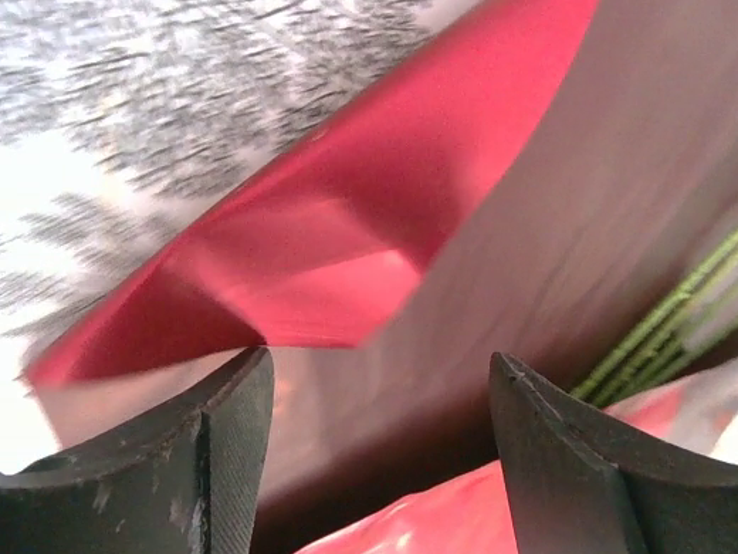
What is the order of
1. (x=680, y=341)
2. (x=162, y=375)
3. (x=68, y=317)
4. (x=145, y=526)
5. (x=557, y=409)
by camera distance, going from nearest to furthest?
(x=145, y=526)
(x=557, y=409)
(x=68, y=317)
(x=162, y=375)
(x=680, y=341)

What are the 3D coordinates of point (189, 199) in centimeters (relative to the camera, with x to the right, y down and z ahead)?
(-3.9, -1.7, 12.2)

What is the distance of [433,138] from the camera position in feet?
0.457

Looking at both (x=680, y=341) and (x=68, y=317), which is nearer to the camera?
(x=68, y=317)

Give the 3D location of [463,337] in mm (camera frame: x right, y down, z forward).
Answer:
(36, 23, 209)

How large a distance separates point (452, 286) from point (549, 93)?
0.068m

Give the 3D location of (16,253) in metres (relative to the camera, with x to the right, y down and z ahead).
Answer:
(-0.069, -0.005, 0.109)

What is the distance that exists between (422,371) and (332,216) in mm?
91

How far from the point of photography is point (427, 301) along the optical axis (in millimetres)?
186

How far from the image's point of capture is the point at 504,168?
16.6 cm

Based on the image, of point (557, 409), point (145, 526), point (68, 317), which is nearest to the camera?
point (145, 526)

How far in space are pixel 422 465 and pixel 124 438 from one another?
179 millimetres

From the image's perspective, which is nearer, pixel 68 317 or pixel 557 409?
pixel 557 409

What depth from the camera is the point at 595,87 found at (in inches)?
6.86

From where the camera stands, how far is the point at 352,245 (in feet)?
0.471

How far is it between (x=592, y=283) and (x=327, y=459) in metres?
0.136

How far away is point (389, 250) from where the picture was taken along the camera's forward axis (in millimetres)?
152

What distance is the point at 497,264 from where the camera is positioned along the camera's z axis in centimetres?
19.6

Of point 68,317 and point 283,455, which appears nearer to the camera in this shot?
point 68,317

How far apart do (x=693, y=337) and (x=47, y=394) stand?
1.070 feet

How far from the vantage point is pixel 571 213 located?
204 mm

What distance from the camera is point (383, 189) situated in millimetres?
140

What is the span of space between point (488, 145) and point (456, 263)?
0.148 feet
